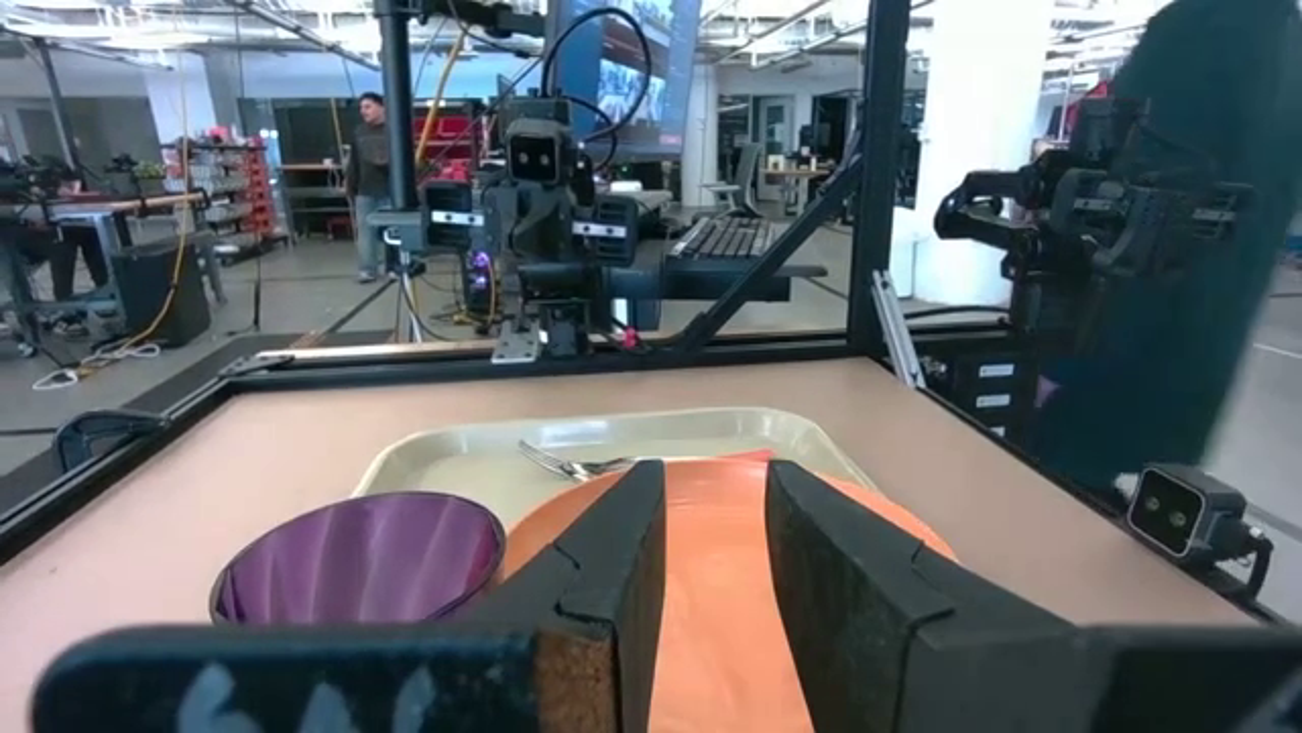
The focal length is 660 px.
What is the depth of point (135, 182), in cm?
387.6
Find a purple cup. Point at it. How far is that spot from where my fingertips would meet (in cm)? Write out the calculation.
Where the fingertips would meet: pixel (718, 488), depth ≈ 11.0 cm
Purple cup: pixel (381, 558), depth ≈ 24.4 cm
Ahead = object depth − fingertip depth = 24.4 − 11.0 = 13.4 cm
Right of the fingertips ≈ -11.2 cm
Down from the fingertips ≈ 5.0 cm
Distance = √(ahead² + right² + down²) = √(13.4² + (-11.2)² + 5.0²) = 18.2 cm
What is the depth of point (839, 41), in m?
4.07
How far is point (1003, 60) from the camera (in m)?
3.52
